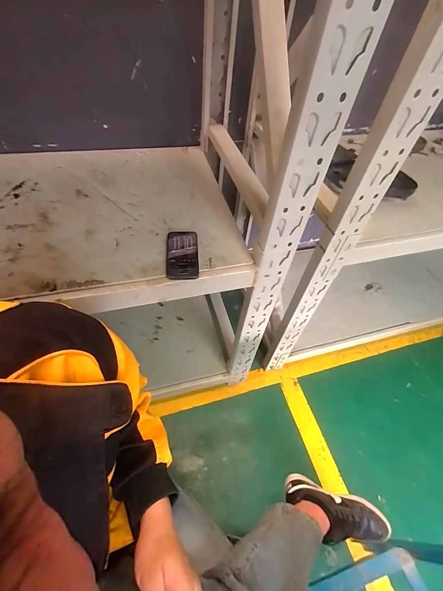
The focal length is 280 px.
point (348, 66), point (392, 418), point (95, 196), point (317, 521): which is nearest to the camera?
point (348, 66)

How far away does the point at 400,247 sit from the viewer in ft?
2.392

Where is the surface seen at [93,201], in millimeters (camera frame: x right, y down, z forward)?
(-349, -259, 761)

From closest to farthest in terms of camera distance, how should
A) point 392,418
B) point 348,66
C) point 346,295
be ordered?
point 348,66
point 392,418
point 346,295

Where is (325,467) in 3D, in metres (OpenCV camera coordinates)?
(0.383, 0.636, 1.026)

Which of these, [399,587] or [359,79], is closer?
[359,79]

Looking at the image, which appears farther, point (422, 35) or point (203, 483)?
point (203, 483)

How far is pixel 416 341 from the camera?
1.385 meters

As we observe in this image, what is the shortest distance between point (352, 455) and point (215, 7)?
1511 millimetres

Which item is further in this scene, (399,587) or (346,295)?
(346,295)

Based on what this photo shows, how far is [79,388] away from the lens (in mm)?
251

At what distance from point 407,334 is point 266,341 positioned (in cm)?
79.5

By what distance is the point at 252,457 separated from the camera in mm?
1039

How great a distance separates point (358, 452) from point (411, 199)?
93.8 cm

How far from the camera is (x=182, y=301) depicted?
1286 mm

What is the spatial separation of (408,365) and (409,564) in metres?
0.803

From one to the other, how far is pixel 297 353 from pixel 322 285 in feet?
1.660

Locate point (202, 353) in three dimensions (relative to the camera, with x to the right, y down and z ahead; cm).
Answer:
(-8.0, 24.5, 117.4)

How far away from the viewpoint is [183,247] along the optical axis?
0.642 meters

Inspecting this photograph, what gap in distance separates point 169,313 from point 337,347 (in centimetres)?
76.6

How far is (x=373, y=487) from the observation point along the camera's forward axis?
100.5cm

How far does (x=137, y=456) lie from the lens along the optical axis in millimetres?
423

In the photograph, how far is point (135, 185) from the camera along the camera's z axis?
2.722ft
